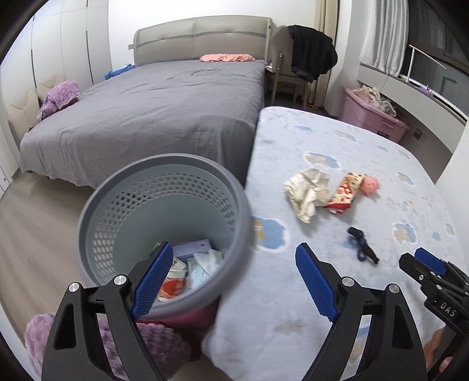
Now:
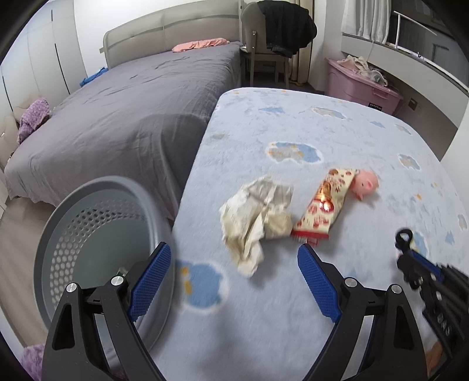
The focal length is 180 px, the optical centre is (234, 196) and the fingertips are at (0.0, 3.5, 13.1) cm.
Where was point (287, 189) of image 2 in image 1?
[328, 176]
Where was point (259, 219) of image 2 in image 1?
[311, 190]
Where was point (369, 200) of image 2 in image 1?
[373, 197]
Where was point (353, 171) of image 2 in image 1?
[363, 175]
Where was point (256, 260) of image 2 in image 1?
[311, 214]
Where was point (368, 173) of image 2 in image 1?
[373, 178]
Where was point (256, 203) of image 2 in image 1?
[307, 182]
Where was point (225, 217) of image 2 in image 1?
[291, 186]
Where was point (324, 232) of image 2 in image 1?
[347, 203]
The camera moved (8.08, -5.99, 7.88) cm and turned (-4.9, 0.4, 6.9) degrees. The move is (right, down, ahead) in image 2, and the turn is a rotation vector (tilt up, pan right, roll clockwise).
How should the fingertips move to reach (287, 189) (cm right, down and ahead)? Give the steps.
Same point in image 1: (328, 176)
Lens distortion: too large to triangulate
Estimated depth ≈ 15.8 cm
Right of the camera = (x − centre x) × depth / focal length = (287 − 234) × 15.8 / 180 = 4.7 cm
Down from the camera = (y − centre y) × depth / focal length = (189 − 196) × 15.8 / 180 = -0.6 cm
From the fingertips = (right, down, depth) − fingertips = (4.7, -0.6, 15.8) − (0.0, 3.5, 13.1) = (4.7, -4.1, 2.7) cm
Between the fingers? no
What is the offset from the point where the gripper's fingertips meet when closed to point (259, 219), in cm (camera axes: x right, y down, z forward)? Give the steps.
Same point in image 1: (311, 190)
Lens distortion: small
Corrected for the turn = (311, 190) rotated by (4.9, -0.4, -6.9) degrees = (308, 165)
Disparity in y = 165 − 219 = -54 px
Pixels from centre = 165 − 196 = -31 px
Depth = (focal length × move down − pixels from centre × move ahead) / disparity = (180 × (-5.99) − (-31) × 7.88) / (-54) = (-1078.2 − (-244.28)) / (-54) = -833.92 / (-54) = 15.4 cm
Right of the camera = (x − centre x) × depth / focal length = (259 − 234) × 15.4 / 180 = 2.1 cm
Down from the camera = (y − centre y) × depth / focal length = (219 − 196) × 15.4 / 180 = 2.0 cm
From the fingertips = (right, down, depth) − fingertips = (2.1, 2.0, 15.4) − (0.0, 3.5, 13.1) = (2.1, -1.5, 2.3) cm
Between the fingers? no
